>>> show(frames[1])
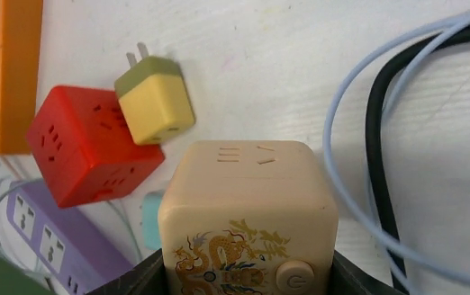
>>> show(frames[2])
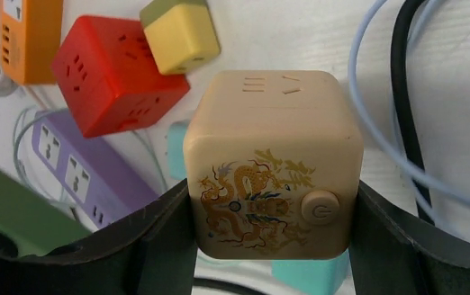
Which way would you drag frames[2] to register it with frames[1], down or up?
down

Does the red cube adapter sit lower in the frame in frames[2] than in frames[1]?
no

